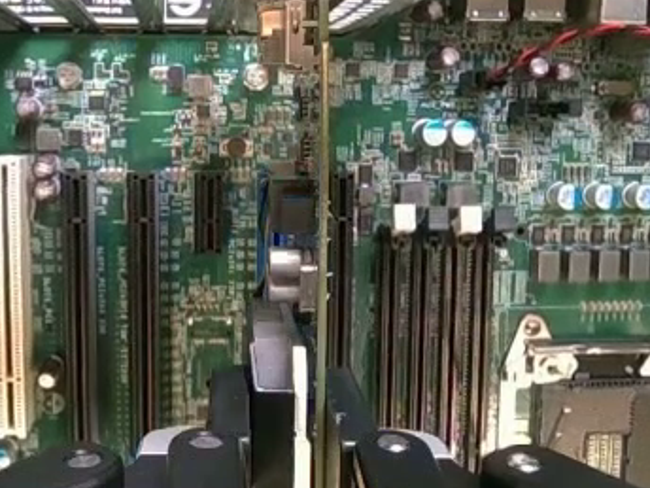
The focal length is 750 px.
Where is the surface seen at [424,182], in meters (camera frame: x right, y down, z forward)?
(0.032, -0.020, 0.246)

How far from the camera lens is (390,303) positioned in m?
0.247

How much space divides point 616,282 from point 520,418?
0.183ft

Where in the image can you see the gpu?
(290,301)

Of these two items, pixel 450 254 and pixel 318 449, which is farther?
pixel 450 254

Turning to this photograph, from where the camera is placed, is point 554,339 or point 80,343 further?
point 554,339

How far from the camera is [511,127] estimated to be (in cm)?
24.9

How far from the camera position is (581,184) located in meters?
0.257

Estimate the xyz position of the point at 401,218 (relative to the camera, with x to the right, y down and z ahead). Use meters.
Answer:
(0.022, -0.008, 0.228)

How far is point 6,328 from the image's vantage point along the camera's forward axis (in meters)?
0.216

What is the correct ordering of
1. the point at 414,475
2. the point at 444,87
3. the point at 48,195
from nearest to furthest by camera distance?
the point at 414,475
the point at 48,195
the point at 444,87

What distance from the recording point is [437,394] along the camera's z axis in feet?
0.837

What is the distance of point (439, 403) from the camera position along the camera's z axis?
0.256 metres

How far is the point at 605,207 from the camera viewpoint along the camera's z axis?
0.819 feet

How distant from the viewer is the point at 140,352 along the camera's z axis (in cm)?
22.9

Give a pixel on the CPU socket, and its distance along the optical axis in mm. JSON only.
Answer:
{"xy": [607, 422], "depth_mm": 269}

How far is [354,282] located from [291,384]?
0.357ft

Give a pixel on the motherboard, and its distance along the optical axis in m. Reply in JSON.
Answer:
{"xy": [191, 104], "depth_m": 0.229}

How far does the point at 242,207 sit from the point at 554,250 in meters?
0.102
